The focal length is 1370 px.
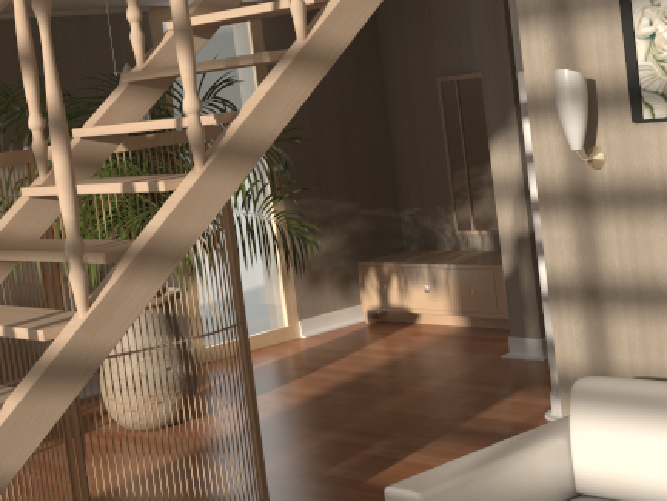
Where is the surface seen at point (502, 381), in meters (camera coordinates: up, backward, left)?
(-0.73, -7.66, -0.95)

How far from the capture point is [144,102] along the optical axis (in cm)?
491

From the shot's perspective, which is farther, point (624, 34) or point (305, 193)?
point (305, 193)

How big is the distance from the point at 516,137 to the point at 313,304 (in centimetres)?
259

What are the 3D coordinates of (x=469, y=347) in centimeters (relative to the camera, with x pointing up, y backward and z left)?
(-62, -873, -87)

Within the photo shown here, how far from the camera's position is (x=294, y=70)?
4.16 metres

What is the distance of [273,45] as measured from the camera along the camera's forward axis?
31.9 ft

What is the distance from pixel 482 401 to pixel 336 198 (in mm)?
3176

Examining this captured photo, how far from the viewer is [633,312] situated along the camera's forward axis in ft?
15.1

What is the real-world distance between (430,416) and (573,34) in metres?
3.00

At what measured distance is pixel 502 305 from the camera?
29.5ft

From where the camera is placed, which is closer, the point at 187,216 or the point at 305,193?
the point at 187,216

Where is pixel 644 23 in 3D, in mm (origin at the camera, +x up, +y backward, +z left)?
(734, -4324, -1006)

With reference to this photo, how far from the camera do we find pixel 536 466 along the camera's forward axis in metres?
4.16

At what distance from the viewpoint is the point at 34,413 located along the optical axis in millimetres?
3655

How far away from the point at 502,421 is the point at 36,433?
3.54 m

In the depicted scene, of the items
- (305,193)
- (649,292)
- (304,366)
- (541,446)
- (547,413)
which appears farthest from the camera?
(305,193)

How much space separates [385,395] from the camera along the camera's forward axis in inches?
304

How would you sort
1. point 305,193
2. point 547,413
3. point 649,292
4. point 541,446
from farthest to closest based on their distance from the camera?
point 305,193
point 547,413
point 649,292
point 541,446

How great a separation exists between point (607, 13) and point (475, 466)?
1.56 m

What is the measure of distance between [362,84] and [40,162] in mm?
5761

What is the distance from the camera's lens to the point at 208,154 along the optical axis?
4018mm

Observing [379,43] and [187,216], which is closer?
[187,216]
